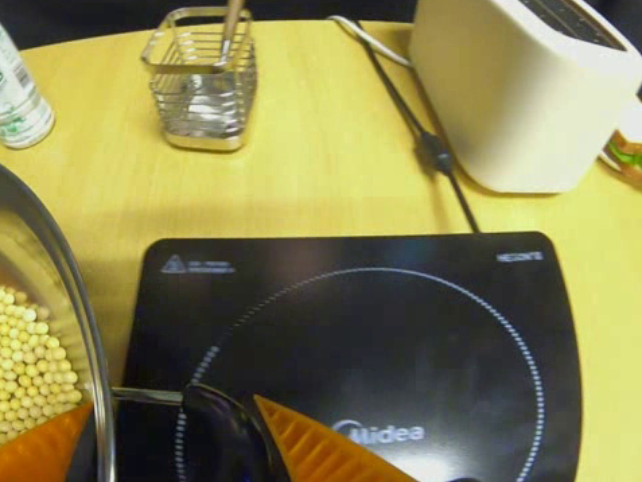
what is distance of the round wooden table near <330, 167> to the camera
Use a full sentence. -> In camera coordinates, the round wooden table near <330, 167> has a depth of 37.2 centimetres.
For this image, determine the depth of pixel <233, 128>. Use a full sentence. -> From the viewpoint of this photo, pixel <233, 128> is 35.2 centimetres away.
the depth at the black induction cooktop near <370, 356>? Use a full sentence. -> The black induction cooktop near <370, 356> sits 23.2 centimetres from the camera.
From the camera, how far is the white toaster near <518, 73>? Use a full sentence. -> The distance between the lens and the white toaster near <518, 73> is 26.1 centimetres.
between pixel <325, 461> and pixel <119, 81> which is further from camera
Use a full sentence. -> Depth comparison of pixel <325, 461> and pixel <119, 81>: the farther is pixel <119, 81>.
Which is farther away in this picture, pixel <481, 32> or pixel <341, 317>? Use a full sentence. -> Comparing pixel <341, 317> and pixel <481, 32>, the more distant object is pixel <481, 32>.
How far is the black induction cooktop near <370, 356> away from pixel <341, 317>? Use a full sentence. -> The distance separating the black induction cooktop near <370, 356> and pixel <341, 317> is roughly 3.1 centimetres.
